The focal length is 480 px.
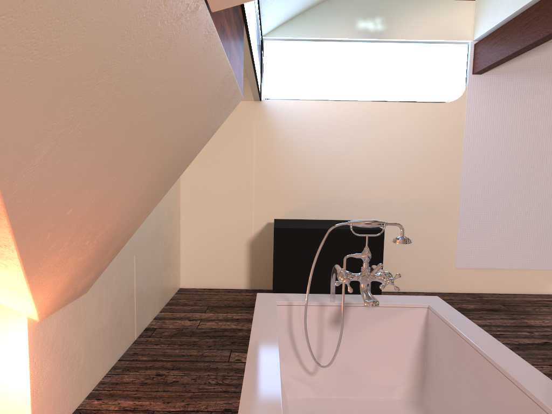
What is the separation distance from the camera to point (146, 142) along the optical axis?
146cm

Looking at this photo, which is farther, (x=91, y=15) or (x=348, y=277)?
(x=348, y=277)

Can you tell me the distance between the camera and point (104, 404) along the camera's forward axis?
2.45 meters

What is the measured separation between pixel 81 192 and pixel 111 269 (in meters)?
1.69

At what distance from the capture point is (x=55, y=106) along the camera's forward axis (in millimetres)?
823

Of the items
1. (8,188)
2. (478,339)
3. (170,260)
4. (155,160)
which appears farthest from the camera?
(170,260)

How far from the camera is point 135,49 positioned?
0.94 meters

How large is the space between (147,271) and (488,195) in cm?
340

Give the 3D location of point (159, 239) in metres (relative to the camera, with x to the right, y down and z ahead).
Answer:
(-0.98, 0.11, 4.00)

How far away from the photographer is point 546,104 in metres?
4.74

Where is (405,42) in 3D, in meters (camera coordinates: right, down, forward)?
(1.28, -1.82, 4.72)

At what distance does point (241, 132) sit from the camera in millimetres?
4764

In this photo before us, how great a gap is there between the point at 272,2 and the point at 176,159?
256 cm

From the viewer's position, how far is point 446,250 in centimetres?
490

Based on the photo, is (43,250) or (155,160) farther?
(155,160)

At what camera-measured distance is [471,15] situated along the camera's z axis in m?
4.68

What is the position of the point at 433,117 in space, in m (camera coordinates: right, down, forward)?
(1.57, -1.08, 4.75)

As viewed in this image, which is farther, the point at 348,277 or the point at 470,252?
the point at 470,252

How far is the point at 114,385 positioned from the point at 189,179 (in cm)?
254

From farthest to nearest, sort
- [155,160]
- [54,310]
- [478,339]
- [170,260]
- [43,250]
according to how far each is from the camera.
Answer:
[170,260], [54,310], [155,160], [478,339], [43,250]

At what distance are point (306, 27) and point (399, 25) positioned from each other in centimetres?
91

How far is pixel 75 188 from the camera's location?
120 cm

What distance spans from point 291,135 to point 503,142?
2116mm
